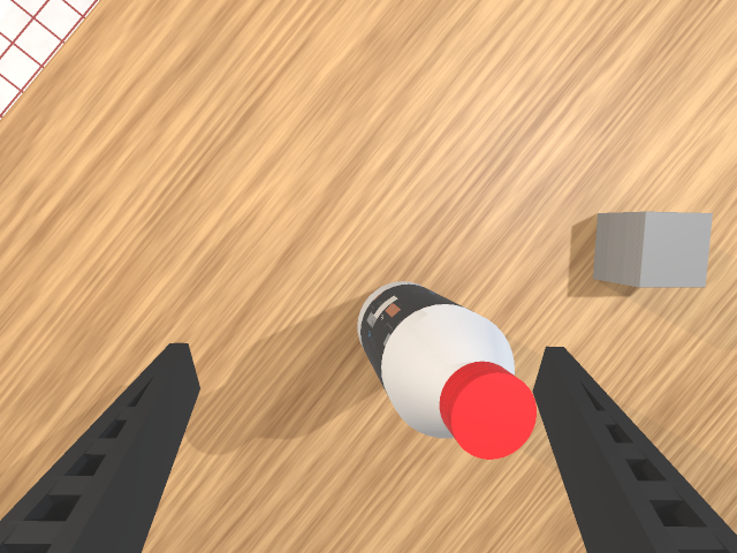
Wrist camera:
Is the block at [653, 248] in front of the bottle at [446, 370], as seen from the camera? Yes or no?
no
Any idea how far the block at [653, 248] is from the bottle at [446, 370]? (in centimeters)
Straight-line distance, the block at [653, 248] to the bottle at [446, 370]: 17.2 centimeters.
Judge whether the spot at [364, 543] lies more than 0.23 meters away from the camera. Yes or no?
yes
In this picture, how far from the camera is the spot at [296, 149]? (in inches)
The spot at [296, 149] appears at a camera distance of 10.6 inches.
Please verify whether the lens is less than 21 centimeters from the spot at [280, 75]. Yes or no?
no
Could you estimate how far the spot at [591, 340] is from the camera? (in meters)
The z-distance from the camera to the spot at [591, 340] is 0.313 meters.
